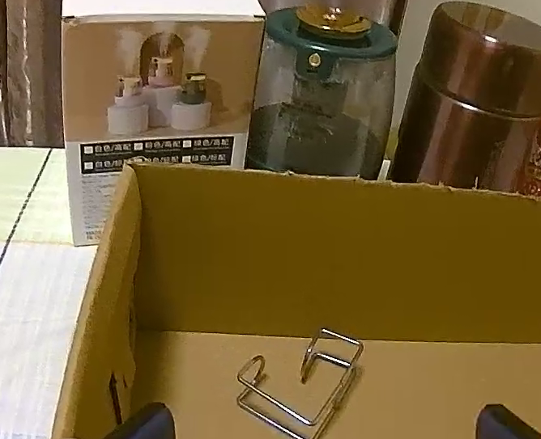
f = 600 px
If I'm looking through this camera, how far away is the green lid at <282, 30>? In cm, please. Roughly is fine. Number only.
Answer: 43
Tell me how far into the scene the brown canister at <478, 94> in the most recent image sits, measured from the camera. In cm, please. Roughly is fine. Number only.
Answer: 43
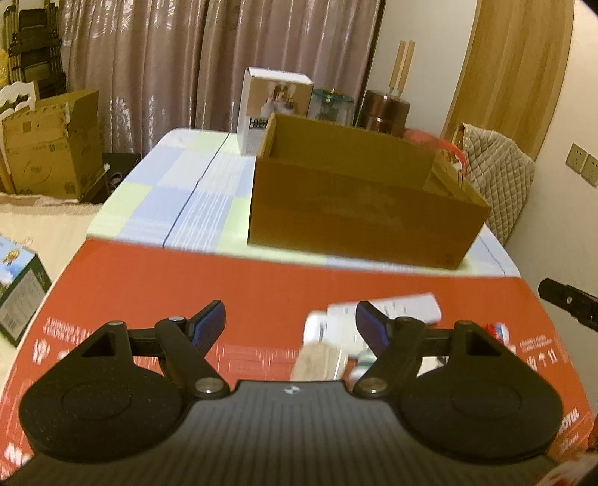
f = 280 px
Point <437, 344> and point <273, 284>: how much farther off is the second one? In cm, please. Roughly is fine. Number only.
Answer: 25
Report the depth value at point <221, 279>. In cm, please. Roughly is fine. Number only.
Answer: 32
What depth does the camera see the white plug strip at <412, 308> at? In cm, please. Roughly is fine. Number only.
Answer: 31
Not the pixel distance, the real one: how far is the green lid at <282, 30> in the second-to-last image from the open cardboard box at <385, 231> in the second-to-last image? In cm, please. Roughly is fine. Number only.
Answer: 18
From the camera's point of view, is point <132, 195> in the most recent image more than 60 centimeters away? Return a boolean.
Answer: False
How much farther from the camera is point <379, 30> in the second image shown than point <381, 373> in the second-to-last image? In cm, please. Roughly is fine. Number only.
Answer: 71
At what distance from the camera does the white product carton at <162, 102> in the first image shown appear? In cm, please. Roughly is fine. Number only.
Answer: 40
